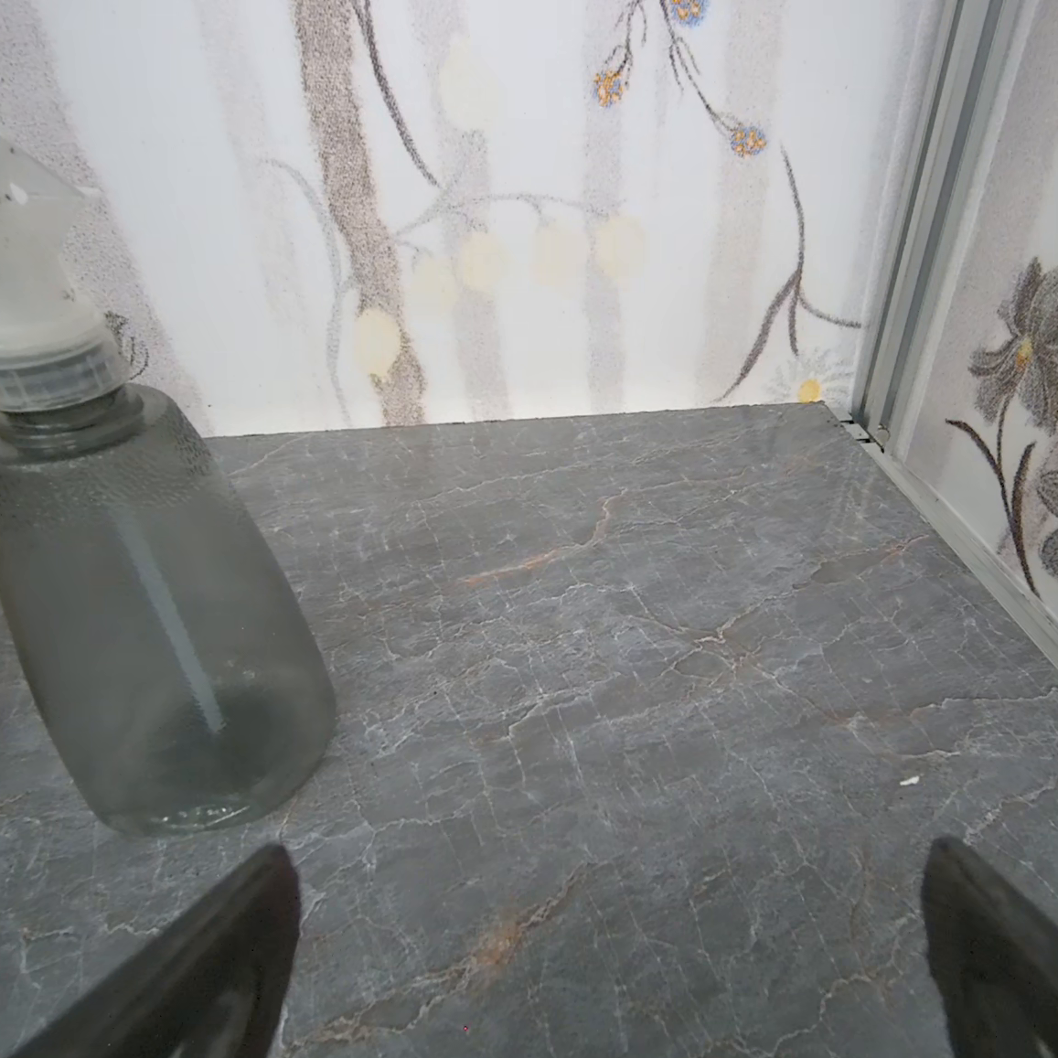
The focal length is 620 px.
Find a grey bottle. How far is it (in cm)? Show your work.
Pixel: (162, 637)
Endpoints: (69, 407), (235, 822)
Apparent size = √((235 − 69)² + (822 − 407)²) = 447 px
Real size ≈ 14.2 cm
Distance = focal length × real size ÷ apparent size = 620 × 14.2 ÷ 447 = 19.7 cm
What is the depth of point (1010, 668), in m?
0.282
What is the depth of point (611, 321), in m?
0.459
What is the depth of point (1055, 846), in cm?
21.7
